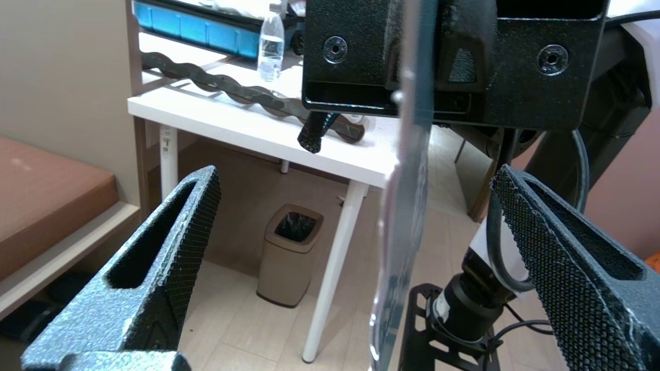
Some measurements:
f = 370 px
estimated depth of the spot at pixel [152, 199]: 0.992 metres
viewer distance to the spot at pixel [170, 4]: 1.122 metres
the spot at pixel [377, 164] depth (from camera): 0.752 metres
real distance the spot at pixel [170, 4] to the spot at pixel [377, 164]: 0.868 metres
depth order the spot at pixel [351, 97] vs the spot at pixel [187, 33] - farther: the spot at pixel [187, 33]
camera proximity the spot at pixel [381, 79] vs the spot at pixel [254, 131]: the spot at pixel [381, 79]
distance between the spot at pixel [152, 199] and the spot at pixel [381, 79]: 0.994 metres
